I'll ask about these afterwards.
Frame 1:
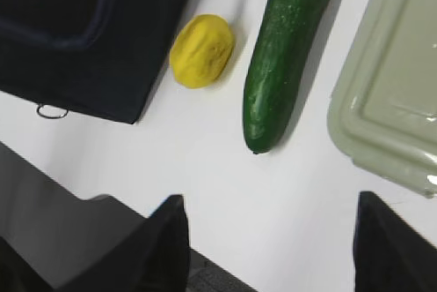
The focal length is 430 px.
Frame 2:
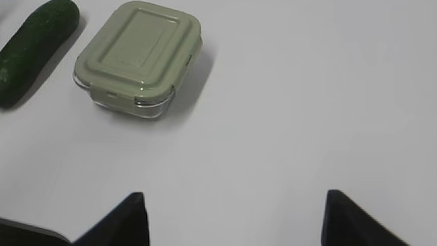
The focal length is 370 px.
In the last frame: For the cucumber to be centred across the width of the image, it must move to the right.
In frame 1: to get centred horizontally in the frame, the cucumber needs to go left.
